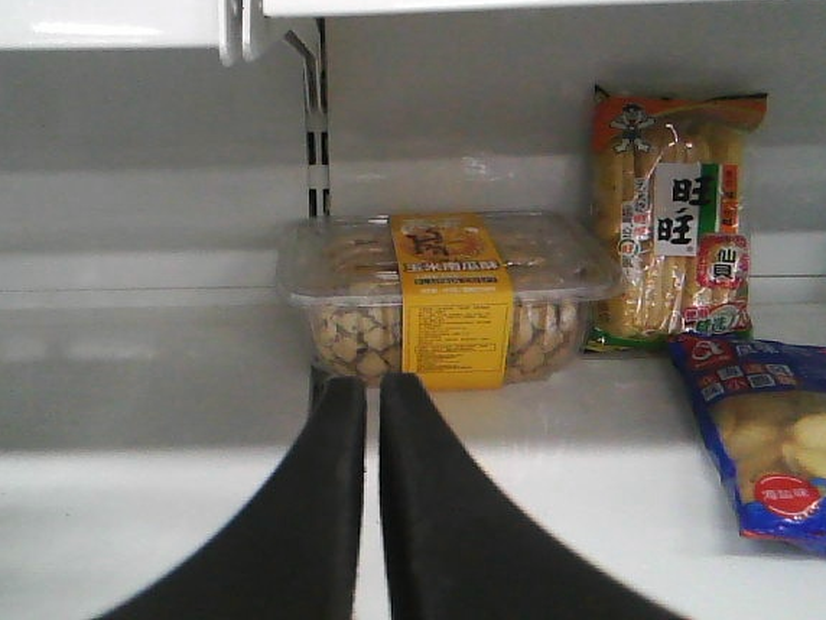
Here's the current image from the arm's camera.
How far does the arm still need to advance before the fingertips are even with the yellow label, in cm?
32.9 centimetres
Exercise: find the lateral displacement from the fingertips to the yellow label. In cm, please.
6.2 centimetres to the right
